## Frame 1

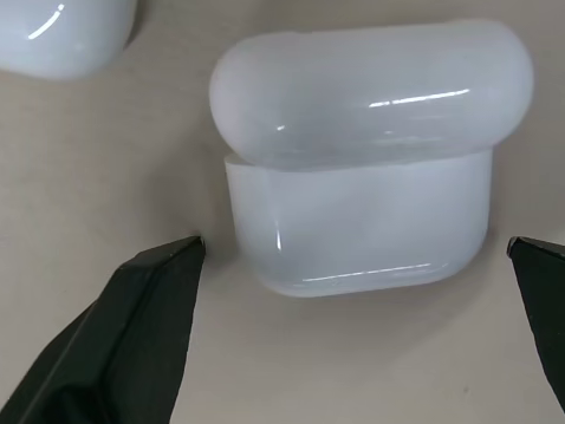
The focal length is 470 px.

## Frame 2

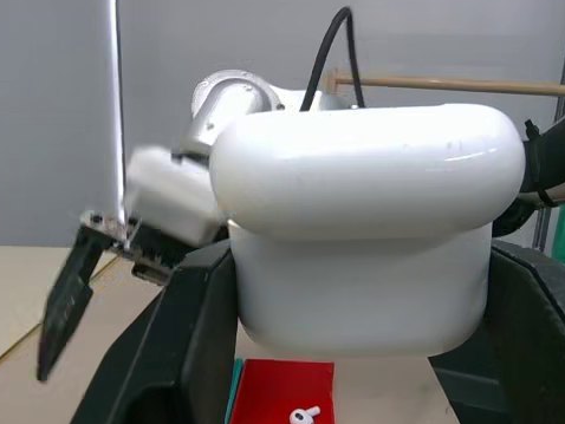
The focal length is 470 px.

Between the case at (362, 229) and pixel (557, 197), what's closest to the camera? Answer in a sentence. The case at (362, 229) is closest.
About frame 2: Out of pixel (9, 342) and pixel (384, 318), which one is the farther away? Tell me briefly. Pixel (9, 342), I'd say.
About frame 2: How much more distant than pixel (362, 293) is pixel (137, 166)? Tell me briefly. Around 4.7 inches deeper.
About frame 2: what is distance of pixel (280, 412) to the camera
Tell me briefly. Roughly 12.9 inches from the viewpoint.
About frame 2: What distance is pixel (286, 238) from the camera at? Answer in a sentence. Its depth is about 3.3 inches.
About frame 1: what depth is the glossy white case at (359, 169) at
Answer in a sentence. Its depth is about 3.2 inches.
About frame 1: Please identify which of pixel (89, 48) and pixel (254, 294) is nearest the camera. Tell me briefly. Should be pixel (89, 48).
